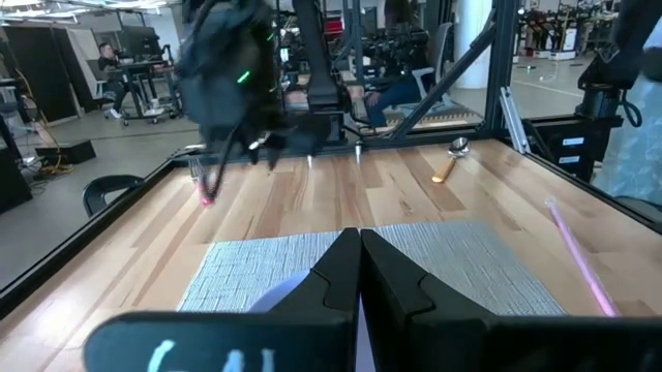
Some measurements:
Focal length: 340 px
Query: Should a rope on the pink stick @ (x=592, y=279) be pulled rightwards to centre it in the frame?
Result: no
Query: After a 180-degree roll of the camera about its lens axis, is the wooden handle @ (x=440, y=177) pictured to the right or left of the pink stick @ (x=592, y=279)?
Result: right
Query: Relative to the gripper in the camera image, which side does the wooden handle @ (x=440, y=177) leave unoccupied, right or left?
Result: left
